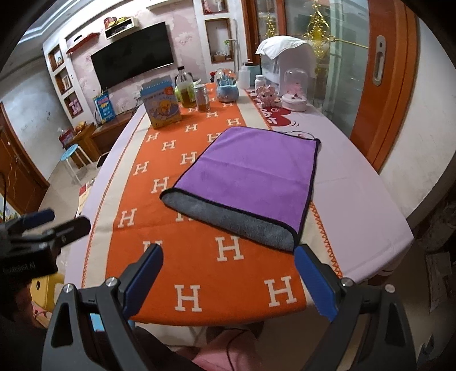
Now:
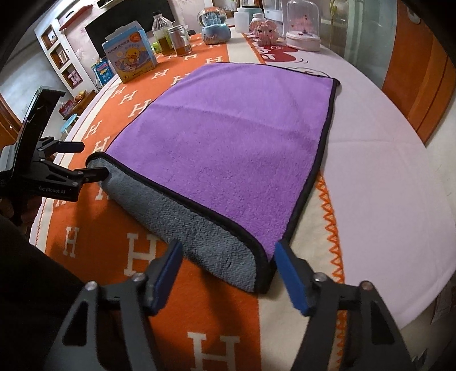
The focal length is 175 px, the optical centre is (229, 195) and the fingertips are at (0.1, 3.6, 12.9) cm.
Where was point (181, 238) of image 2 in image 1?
[258, 232]
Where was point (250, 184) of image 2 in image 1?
[281, 207]
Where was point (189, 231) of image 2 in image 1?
[261, 228]
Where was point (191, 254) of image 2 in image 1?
[263, 239]
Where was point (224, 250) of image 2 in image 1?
[279, 233]
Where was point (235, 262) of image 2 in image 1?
[284, 238]
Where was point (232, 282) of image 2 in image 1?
[283, 247]
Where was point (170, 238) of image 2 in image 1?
[252, 233]
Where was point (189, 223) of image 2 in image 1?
[260, 225]
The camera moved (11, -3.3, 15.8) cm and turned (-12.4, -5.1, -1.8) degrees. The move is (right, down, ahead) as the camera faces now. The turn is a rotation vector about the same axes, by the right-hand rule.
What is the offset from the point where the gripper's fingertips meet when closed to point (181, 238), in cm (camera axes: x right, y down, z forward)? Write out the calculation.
Same point in image 1: (258, 232)
Lens distortion: small
Without the rotation = (258, 232) rotated by (12.4, 5.1, 1.8) degrees = (273, 195)
Shift in x = 273 - 181 = 92 px
Pixels from centre = 273 - 229 = 44 px
Depth = (focal length × move right - pixels from centre × move ahead) / shift = (175 × 11 - 44 × 15.8) / 92 = (1925 - 695.2) / 92 = 1229.8 / 92 = 13.4 cm
Right of the camera ≈ -3.8 cm
Down from the camera ≈ 3.4 cm
Offset = (right, down, depth) - fingertips = (-3.8, 3.4, 13.4) - (0.1, 3.6, 12.9) = (-3.9, -0.2, 0.5) cm
Between the fingers? maybe
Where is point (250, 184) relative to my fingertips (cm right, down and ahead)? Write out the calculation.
Same point in image 1: (281, 207)
Lens distortion: small
Without the rotation = (281, 207) rotated by (12.4, 5.1, 1.8) degrees = (299, 171)
Shift in x = 299 - 250 = 49 px
Pixels from centre = 299 - 229 = 70 px
Depth = (focal length × move right - pixels from centre × move ahead) / shift = (175 × 11 - 70 × 15.8) / 49 = (1925 - 1106) / 49 = 819 / 49 = 16.7 cm
Right of the camera = (x - centre x) × depth / focal length = (250 - 229) × 16.7 / 175 = 2.0 cm
Down from the camera = (y - centre y) × depth / focal length = (184 - 195) × 16.7 / 175 = -1.0 cm
Offset = (right, down, depth) - fingertips = (2.0, -1.0, 16.7) - (0.1, 3.6, 12.9) = (1.9, -4.6, 3.8) cm
Between the fingers? no
